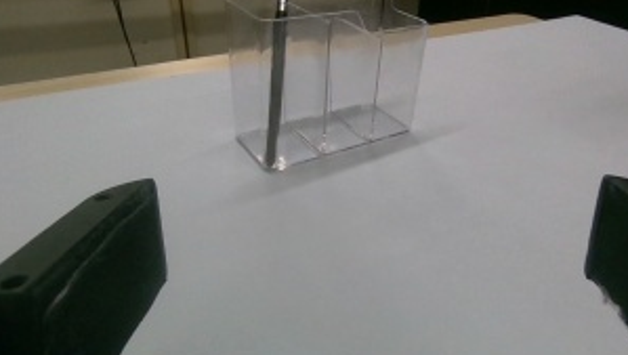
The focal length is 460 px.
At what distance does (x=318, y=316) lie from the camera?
8.21 inches

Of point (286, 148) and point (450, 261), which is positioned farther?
point (286, 148)

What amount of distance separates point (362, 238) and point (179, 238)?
0.099m

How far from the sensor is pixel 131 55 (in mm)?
1411

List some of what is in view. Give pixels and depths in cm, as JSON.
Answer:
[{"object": "organiser", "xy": [358, 61], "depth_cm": 28.9}]

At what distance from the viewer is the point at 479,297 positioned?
0.721 feet

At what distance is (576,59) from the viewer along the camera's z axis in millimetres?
508

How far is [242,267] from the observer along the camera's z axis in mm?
232

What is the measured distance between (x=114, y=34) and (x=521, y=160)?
1.336 m

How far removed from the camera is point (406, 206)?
0.276m

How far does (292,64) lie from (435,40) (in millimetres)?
339

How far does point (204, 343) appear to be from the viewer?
0.196 m

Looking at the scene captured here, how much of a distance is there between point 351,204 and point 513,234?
0.095 metres

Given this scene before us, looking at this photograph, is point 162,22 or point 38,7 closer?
point 38,7

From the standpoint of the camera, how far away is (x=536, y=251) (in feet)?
0.812

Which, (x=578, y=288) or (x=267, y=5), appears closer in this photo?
(x=578, y=288)

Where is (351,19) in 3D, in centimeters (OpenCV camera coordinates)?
(2.3, -9.5, 27.1)

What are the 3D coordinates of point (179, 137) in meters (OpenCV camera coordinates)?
(-0.099, -0.030, 0.338)
